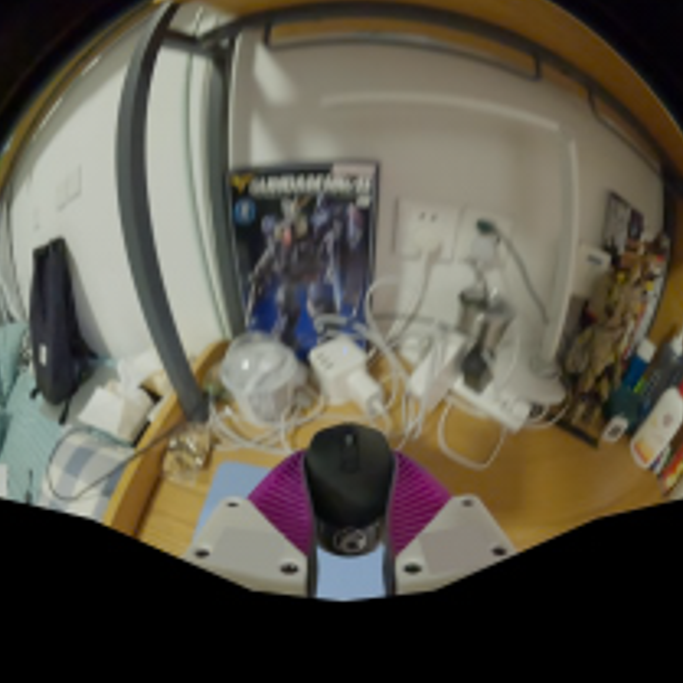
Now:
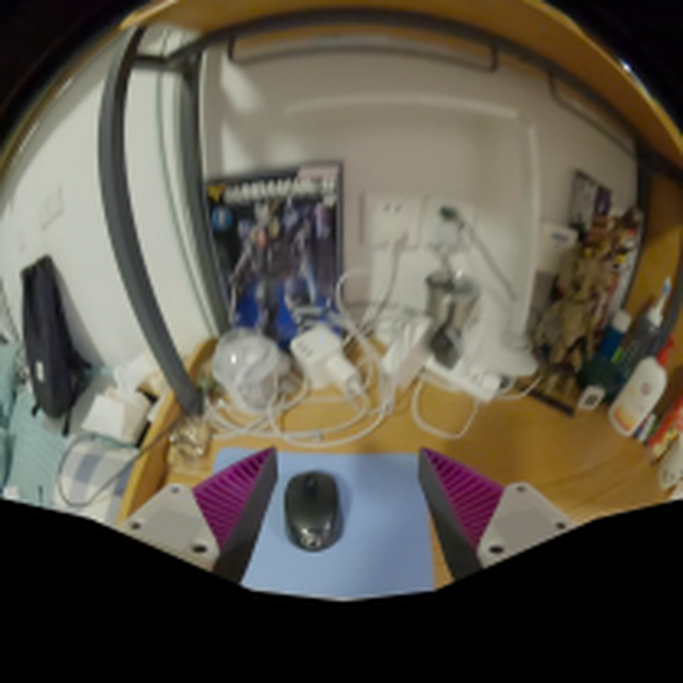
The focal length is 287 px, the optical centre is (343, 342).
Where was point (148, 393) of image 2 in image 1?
[151, 392]
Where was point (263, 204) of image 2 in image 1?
[291, 199]
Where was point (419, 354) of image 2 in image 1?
[448, 375]
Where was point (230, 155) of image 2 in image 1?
[258, 146]
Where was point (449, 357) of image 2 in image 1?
[480, 380]
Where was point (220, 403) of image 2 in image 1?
[227, 411]
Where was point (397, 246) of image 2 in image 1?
[430, 258]
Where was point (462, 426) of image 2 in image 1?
[488, 455]
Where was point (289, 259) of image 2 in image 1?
[315, 262]
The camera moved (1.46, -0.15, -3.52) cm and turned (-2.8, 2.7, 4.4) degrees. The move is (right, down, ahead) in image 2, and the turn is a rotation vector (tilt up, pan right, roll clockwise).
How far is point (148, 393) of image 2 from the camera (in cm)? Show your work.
Match in image 1: (151, 392)
Lens distortion: too large to triangulate
Depth by eye ≈ 50.5 cm
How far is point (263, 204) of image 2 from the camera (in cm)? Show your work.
Match in image 1: (291, 199)
Lens distortion: too large to triangulate
Depth by eye ≈ 33.2 cm
